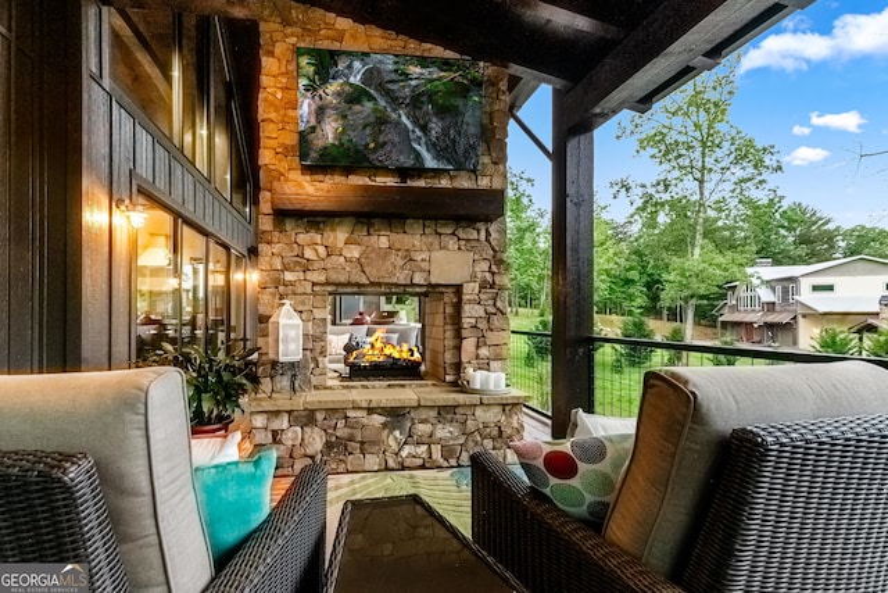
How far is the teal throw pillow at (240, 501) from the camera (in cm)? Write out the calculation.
Opposite edges: (219, 463), (219, 569)
Actual span ~ 23.8 cm
Apparent span = 569 - 463 = 106 px
Focal length ~ 500 px
Depth = focal length * actual span / apparent span = 500 * 23.8 / 106 = 112.3 cm
